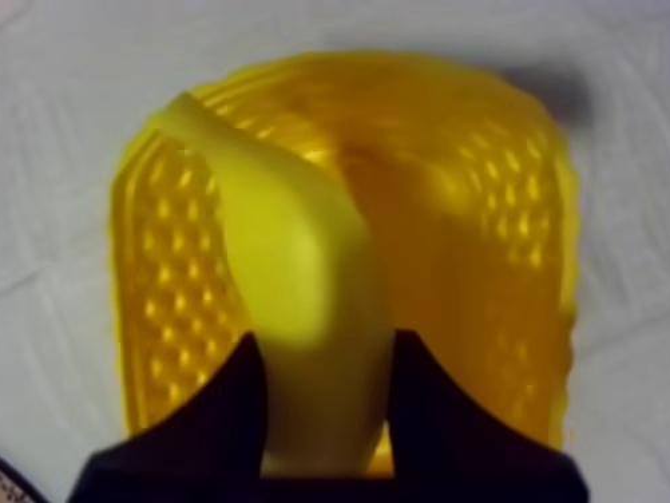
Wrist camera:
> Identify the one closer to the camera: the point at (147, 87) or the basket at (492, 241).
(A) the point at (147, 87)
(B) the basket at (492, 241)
(B)
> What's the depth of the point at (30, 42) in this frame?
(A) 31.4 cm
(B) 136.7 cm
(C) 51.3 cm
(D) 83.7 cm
(A)
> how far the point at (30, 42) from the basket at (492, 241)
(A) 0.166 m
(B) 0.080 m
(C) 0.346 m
(C)
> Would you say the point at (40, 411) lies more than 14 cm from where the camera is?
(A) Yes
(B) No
(A)
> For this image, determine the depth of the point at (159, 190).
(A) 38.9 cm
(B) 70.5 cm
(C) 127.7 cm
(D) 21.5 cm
(D)
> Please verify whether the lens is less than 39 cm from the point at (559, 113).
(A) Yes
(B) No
(A)
